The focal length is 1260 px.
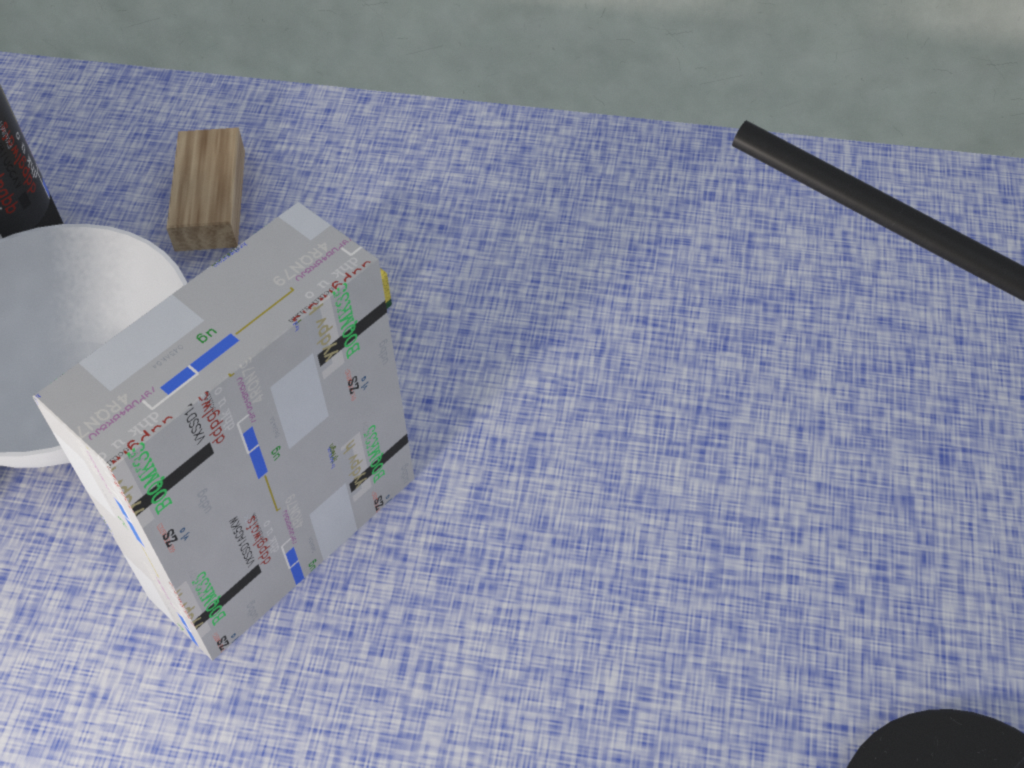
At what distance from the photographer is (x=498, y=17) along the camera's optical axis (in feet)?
4.065

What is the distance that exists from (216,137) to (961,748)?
0.660m

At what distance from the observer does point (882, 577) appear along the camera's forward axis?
75.1cm

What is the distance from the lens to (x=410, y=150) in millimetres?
974

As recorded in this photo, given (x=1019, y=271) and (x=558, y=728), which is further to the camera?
(x=558, y=728)

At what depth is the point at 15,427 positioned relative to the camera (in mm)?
823

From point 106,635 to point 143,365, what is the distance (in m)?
0.226

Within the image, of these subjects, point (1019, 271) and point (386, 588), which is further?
point (386, 588)

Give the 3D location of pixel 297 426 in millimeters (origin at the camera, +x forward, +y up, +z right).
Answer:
(658, -22, -112)

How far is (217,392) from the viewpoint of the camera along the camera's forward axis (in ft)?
1.928

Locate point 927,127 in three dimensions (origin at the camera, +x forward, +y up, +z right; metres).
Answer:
(1.255, 0.256, 0.415)

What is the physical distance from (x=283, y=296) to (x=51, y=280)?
32.7 centimetres

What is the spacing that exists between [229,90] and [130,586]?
445 mm

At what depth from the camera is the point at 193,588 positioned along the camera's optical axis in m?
0.668

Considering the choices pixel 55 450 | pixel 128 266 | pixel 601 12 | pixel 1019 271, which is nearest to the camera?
pixel 1019 271

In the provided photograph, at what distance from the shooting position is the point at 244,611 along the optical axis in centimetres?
72.5

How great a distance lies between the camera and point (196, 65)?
1363 mm
